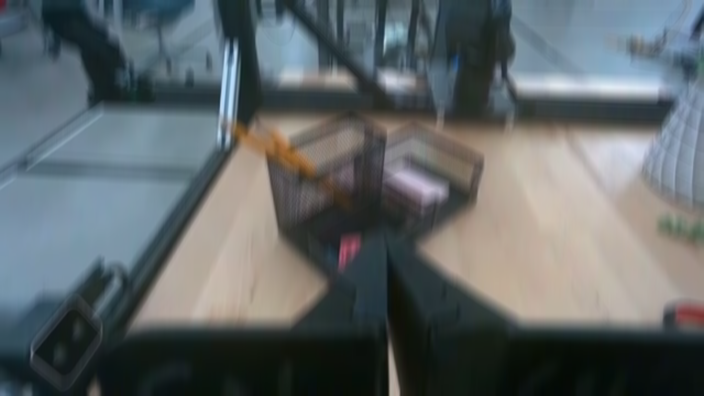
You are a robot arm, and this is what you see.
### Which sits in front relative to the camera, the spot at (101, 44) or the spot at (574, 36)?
spot at (101, 44)

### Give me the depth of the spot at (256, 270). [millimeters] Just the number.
335

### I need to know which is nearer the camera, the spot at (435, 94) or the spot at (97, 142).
spot at (435, 94)

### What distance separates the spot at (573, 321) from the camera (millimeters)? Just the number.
293

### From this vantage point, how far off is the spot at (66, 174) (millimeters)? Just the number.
1898

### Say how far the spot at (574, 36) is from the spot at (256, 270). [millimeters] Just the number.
4434

